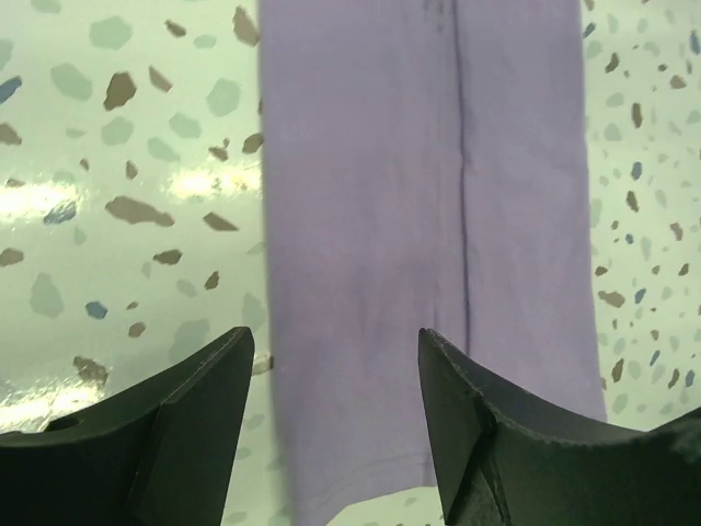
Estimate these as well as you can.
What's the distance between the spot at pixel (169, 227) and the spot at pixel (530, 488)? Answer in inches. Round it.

~8in

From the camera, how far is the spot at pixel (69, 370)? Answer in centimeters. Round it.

~20cm

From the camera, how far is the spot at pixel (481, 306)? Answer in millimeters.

~293mm

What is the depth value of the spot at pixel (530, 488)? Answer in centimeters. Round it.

~6cm

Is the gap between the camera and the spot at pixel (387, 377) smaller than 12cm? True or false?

false

